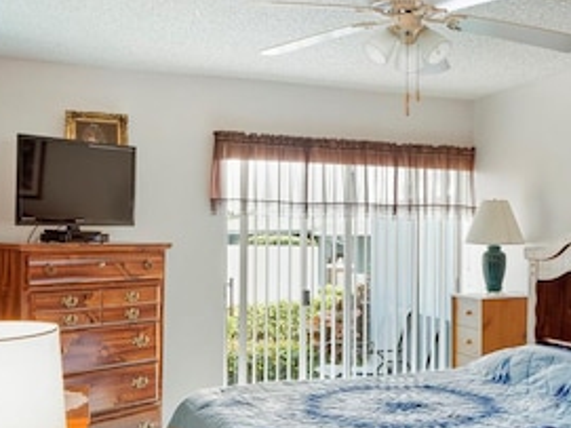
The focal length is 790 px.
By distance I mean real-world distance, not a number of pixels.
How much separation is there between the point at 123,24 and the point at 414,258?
106 inches

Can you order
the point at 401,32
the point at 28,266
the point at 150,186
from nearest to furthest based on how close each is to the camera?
the point at 401,32, the point at 28,266, the point at 150,186

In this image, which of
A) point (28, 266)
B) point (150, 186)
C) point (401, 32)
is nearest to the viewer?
point (401, 32)

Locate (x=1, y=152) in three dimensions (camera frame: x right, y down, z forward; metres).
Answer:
(-1.66, -0.36, 5.18)

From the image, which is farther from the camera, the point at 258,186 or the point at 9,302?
the point at 258,186

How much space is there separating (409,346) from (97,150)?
2540 mm

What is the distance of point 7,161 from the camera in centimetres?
518

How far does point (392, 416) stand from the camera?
3.34 m

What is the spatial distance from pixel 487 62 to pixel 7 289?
2949mm

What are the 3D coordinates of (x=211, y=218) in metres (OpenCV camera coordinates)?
(-0.47, 0.03, 5.52)

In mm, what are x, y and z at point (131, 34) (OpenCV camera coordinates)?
(-781, -940, 4415)

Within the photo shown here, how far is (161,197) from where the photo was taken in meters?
5.45

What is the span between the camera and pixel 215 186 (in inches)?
215

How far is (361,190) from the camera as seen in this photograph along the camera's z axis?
5735 millimetres

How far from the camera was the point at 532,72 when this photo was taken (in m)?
4.90

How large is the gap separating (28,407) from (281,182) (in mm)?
4262

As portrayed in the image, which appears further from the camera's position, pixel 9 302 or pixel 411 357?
pixel 411 357

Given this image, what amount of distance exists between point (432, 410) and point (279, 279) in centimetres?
233

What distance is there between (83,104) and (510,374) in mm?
3152

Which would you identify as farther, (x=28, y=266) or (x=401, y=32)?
(x=28, y=266)

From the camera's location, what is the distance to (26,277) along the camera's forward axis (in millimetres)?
4500

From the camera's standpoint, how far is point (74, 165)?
499 centimetres

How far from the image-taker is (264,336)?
5597mm
